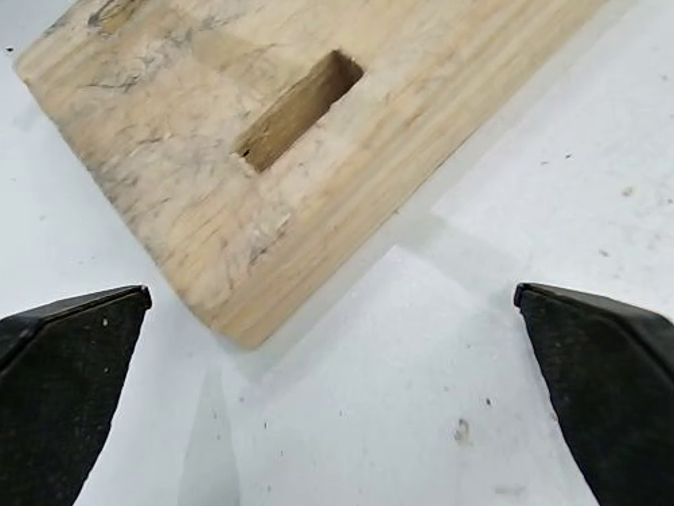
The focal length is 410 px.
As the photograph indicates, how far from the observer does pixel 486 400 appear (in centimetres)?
8.9

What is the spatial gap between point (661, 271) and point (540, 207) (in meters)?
0.028

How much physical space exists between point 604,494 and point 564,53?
107 millimetres

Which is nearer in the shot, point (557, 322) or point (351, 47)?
point (557, 322)

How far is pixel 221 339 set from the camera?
0.369 feet

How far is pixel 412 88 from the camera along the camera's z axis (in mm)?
92

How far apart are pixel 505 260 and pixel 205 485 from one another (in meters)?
0.092

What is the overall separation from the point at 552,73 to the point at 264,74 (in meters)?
0.077

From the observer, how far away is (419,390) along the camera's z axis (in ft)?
0.306

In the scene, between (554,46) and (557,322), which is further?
(554,46)

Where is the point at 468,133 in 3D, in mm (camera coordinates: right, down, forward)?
(36, -32, 112)

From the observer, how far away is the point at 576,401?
0.072 m

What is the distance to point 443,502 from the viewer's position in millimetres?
83

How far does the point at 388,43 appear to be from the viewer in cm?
9.7

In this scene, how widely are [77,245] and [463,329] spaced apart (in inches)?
5.08

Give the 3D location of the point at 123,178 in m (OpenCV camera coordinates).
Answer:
(-0.055, -0.019, 0.106)

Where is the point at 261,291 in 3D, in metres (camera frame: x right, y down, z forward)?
(-0.017, 0.009, 0.093)

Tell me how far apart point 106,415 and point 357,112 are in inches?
3.21

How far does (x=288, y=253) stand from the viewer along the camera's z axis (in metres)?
0.091

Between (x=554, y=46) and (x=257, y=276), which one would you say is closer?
(x=257, y=276)

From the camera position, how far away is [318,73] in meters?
0.103
